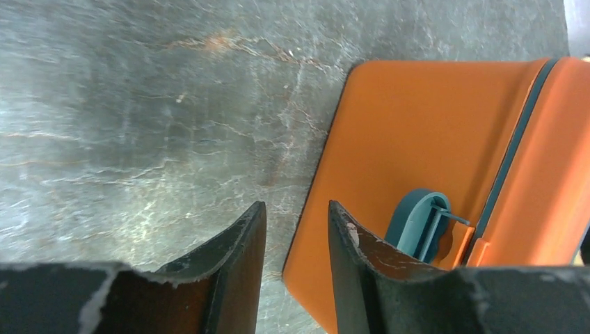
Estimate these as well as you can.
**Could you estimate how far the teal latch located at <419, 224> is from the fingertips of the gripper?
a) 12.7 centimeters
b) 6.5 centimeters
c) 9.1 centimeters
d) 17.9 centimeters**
b

